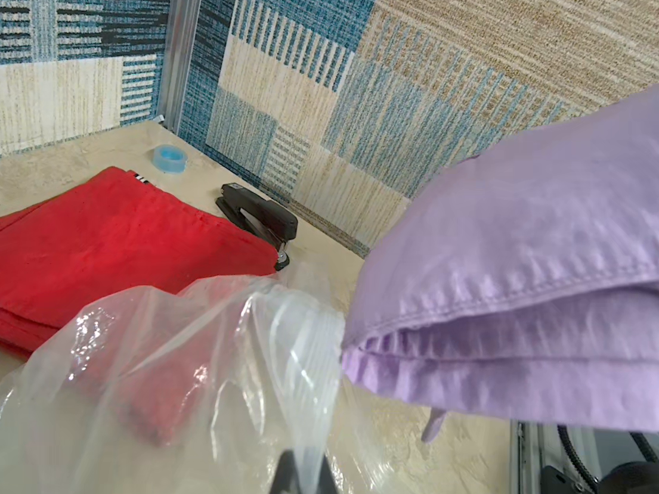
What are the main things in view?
Red fabric, purple fabric, clear plastic bag, black stapler, blue roll of tape

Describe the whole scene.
A pale tabletop holds a red folded cloth item, a black stapler and a small blue ring that looks like a roll of tape. A clear plastic bag is in the foreground, and a light purple fabric item fills the right side. Behind them are panels with a patchwork pattern in blue, cream and tan.

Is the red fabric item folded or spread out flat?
The red fabric item is folded.

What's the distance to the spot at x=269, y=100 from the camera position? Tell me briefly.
68.8 centimeters.

